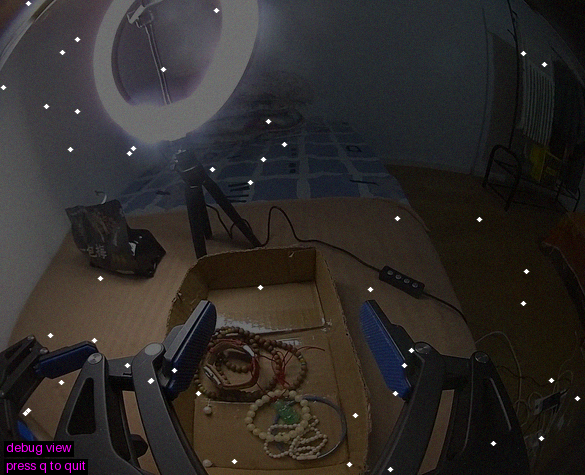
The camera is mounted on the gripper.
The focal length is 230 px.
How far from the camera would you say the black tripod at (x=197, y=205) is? 28.2 cm
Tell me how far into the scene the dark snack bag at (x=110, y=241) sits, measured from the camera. 31.2 cm
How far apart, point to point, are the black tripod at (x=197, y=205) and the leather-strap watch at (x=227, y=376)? 21.8 cm
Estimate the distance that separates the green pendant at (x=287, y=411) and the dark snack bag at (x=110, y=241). 38.5 cm
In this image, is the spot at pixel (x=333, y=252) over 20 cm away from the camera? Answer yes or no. yes
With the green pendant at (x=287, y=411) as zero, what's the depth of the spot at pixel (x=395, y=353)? -9.8 cm
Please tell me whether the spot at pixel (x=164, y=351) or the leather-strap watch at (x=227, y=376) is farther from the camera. the leather-strap watch at (x=227, y=376)
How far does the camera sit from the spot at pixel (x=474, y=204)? 102.9 cm
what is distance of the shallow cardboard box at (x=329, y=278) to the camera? 24.1 cm
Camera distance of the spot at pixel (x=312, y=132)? 102.6 cm
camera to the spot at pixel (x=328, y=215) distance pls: 44.0 cm
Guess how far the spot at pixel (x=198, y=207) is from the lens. 28.4 cm
